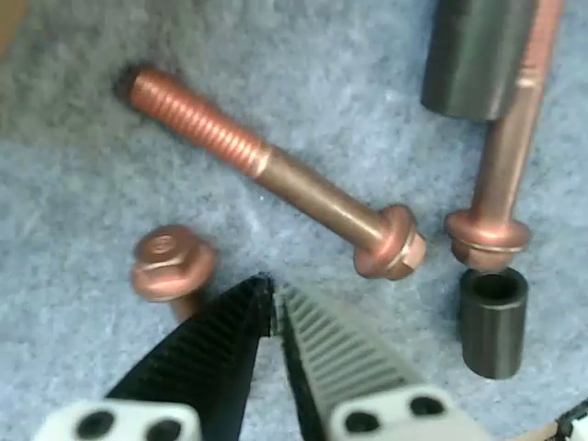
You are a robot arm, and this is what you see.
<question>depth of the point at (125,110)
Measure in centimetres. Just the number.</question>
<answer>8.8</answer>
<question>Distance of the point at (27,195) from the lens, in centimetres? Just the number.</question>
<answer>9.5</answer>
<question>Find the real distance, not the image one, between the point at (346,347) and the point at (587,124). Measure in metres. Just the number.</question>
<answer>0.079</answer>
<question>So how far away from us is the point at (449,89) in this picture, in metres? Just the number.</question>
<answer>0.084</answer>
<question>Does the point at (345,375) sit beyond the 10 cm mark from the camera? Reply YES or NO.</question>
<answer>NO</answer>
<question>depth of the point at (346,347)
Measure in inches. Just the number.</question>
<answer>3.7</answer>
